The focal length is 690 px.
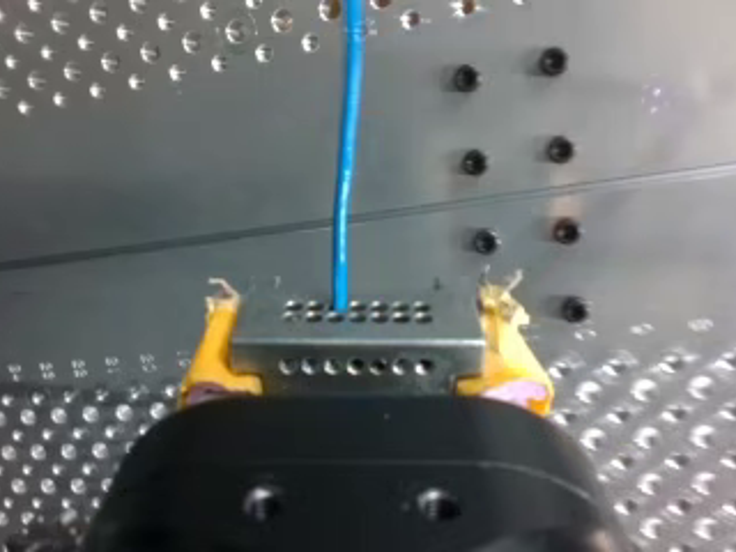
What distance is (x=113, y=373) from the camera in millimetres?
336

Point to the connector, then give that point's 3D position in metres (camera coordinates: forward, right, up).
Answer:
(357,339), at (0.116, -0.002, -0.011)

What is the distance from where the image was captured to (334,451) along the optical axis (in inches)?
3.19

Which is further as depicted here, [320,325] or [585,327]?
[585,327]

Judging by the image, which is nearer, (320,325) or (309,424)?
(309,424)

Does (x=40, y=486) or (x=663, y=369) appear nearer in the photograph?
(x=663, y=369)

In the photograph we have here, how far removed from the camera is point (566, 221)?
0.259 m

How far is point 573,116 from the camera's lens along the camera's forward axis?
24.9 cm

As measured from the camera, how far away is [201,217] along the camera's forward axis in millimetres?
301

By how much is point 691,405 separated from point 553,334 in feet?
0.187

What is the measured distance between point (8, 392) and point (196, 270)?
0.452 feet

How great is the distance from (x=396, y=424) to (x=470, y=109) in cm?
19.4

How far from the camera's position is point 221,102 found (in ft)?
0.933

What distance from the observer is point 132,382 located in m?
0.335

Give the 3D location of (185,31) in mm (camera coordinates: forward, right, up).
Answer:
(280, -74, 99)

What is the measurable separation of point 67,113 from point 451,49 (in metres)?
0.172

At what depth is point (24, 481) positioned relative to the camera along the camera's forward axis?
0.372 meters

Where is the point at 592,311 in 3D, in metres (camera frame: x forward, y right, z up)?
(0.266, 0.086, -0.014)
